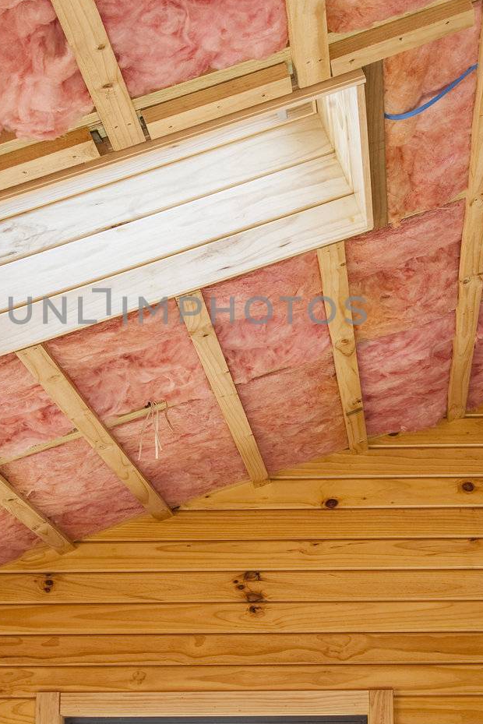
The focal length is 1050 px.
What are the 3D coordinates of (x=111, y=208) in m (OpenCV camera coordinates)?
(-0.35, -0.41, 2.76)

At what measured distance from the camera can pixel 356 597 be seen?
460 cm

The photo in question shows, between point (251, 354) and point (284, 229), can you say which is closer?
point (284, 229)

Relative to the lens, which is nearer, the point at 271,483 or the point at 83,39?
the point at 83,39

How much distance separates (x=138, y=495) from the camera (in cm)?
433

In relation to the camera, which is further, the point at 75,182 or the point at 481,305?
the point at 481,305

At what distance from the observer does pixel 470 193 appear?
3029 mm

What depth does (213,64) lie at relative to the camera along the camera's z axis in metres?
2.15

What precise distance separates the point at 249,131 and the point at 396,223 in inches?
22.7

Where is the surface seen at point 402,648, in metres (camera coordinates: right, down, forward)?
(0.67, 1.20, 4.54)

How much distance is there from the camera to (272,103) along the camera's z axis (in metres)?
2.28

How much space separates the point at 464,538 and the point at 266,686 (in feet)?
3.51

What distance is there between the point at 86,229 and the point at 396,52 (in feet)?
3.18

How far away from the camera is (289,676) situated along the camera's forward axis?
4496mm

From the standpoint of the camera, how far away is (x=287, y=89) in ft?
7.45

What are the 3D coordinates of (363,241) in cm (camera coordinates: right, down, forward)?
(36, -36, 312)

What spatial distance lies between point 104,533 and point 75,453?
3.22 feet

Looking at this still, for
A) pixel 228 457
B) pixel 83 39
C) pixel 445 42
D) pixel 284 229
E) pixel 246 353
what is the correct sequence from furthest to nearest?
pixel 228 457 → pixel 246 353 → pixel 284 229 → pixel 445 42 → pixel 83 39

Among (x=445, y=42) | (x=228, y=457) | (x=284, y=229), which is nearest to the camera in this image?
(x=445, y=42)

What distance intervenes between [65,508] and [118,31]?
2.63m

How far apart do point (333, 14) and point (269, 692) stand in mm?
3129

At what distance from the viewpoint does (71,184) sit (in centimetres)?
264

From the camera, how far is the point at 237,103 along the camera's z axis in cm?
224
